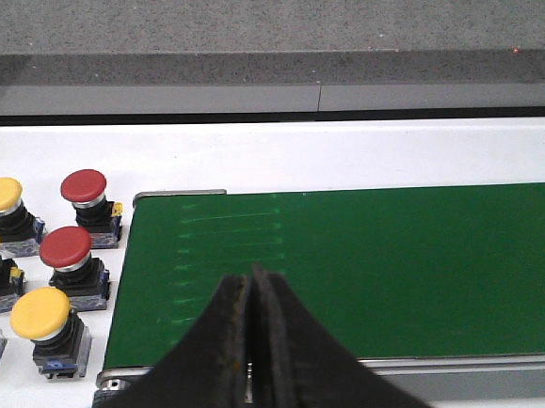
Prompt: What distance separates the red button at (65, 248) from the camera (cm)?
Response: 34.7 cm.

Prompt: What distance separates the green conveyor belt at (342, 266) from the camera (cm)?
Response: 33.8 cm.

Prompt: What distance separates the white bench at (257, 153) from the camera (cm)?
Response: 53.1 cm.

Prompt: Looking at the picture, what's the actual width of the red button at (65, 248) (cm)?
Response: 3.7 cm.

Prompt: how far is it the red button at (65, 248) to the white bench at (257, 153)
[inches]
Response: 9.9 in.

